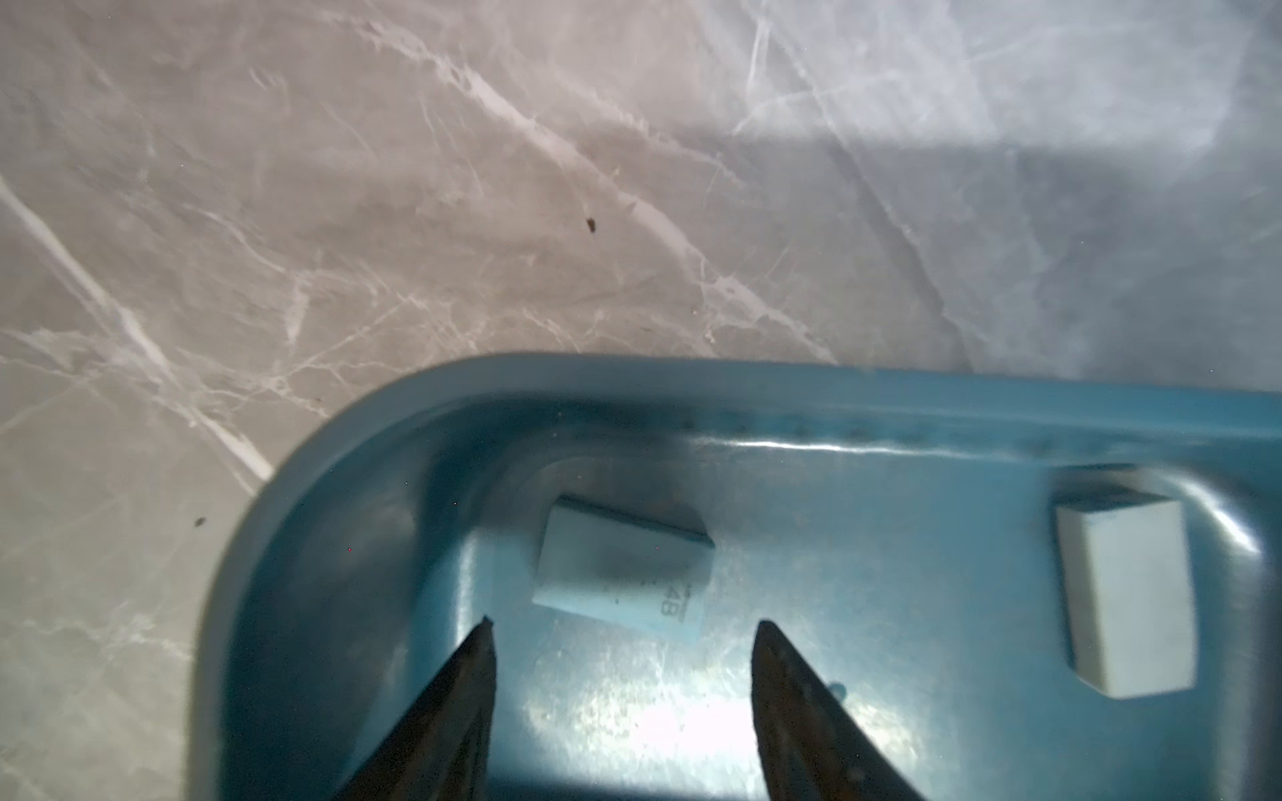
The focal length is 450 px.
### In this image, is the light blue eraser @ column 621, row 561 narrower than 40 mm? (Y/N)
Y

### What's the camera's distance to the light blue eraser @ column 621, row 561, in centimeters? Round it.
about 11 cm

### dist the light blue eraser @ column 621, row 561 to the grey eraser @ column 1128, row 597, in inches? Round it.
about 5 in

